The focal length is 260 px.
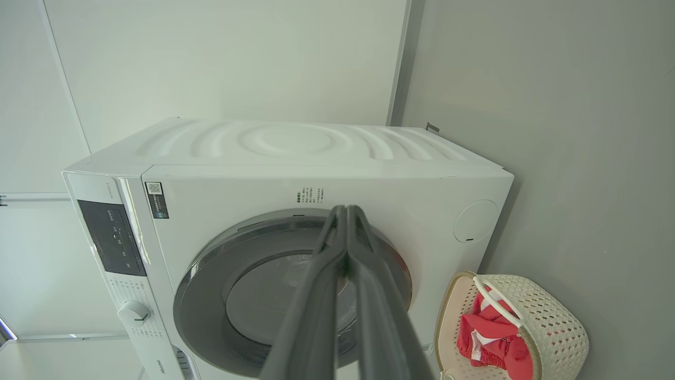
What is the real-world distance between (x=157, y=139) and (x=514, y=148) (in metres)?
0.714

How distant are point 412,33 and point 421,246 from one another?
72.2cm

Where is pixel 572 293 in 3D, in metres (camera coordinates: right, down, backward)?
(0.392, 0.144, -0.419)

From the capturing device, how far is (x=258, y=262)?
0.458 m

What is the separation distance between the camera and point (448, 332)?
0.553 m

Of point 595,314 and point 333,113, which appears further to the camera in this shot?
point 333,113

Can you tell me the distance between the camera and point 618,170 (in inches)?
13.20

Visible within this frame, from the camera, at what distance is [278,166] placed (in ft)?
1.401

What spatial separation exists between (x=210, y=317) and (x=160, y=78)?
77.7cm

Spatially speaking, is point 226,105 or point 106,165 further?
point 226,105

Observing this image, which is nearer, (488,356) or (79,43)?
(488,356)

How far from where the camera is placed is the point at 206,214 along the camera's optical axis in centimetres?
41.4

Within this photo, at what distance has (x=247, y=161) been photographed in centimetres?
43.9

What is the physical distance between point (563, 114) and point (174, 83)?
1.020m

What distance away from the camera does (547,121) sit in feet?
1.416

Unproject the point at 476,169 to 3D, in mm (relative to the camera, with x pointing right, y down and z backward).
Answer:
(257, -70, -478)

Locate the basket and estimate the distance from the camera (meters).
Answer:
[559,317], 0.389 meters

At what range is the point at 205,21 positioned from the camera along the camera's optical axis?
762 millimetres
